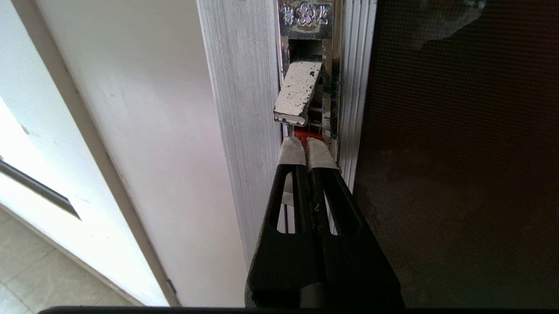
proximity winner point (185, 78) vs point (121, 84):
point (185, 78)
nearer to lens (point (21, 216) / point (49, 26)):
point (49, 26)
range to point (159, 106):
22.5 in
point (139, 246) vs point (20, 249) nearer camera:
point (139, 246)
